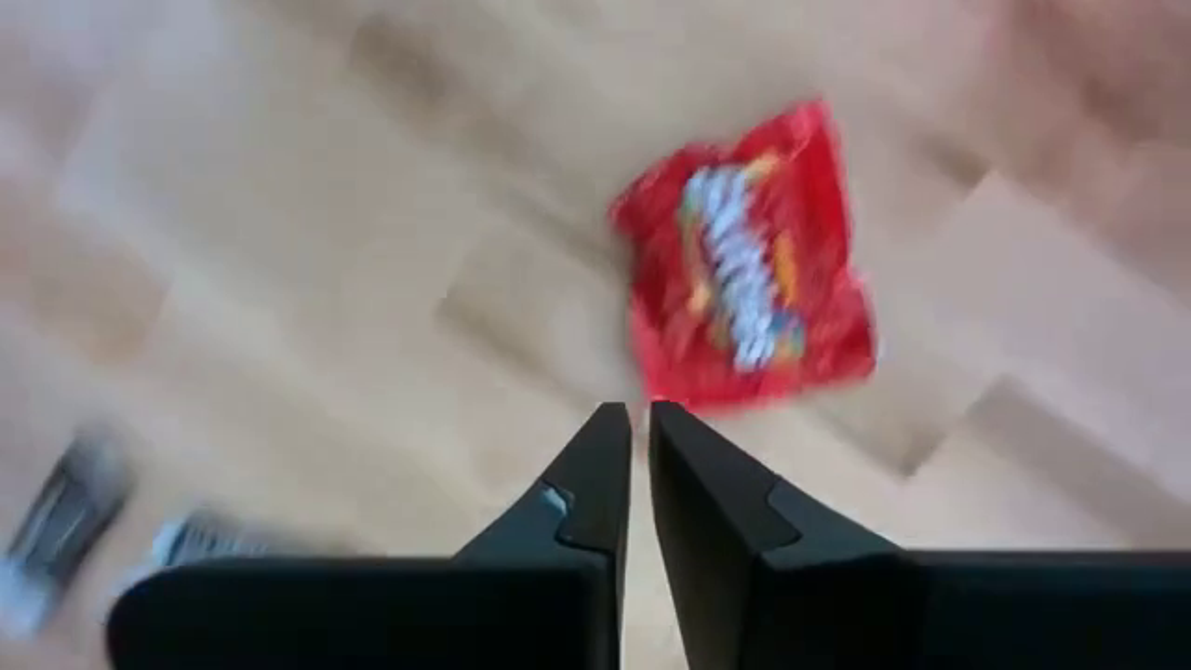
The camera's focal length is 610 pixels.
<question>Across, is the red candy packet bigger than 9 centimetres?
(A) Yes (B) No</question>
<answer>(B)</answer>
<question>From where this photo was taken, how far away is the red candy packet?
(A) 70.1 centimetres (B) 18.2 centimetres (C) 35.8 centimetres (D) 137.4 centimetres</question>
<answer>(B)</answer>
